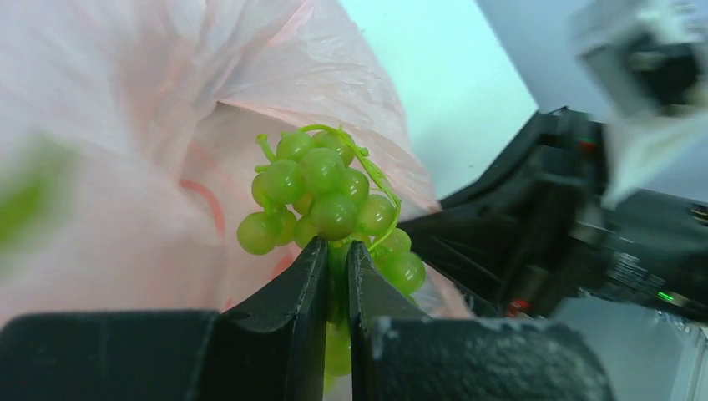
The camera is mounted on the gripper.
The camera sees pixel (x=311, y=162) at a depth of 15.3 cm.
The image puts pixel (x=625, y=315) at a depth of 58.9 cm.
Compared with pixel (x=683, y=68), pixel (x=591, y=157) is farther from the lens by 4.4 cm.
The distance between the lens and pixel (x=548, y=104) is 59.0 cm.
